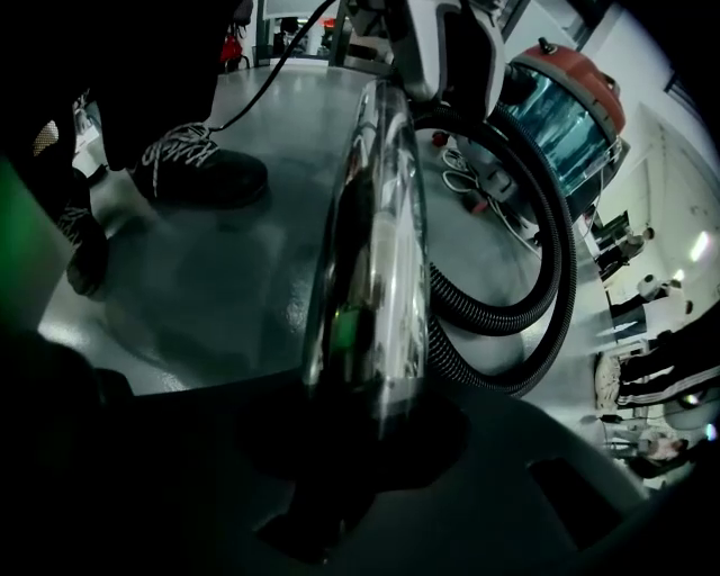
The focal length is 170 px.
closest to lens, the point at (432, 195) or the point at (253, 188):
The point at (253, 188)
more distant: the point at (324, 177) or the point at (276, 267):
The point at (324, 177)
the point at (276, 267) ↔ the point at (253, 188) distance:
0.12 m
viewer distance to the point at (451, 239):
0.28 m
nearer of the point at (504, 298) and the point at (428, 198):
The point at (504, 298)
